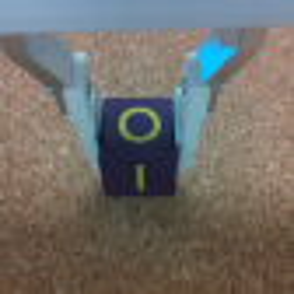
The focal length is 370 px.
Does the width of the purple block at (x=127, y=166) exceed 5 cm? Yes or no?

No.

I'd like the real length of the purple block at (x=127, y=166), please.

5 cm end to end.

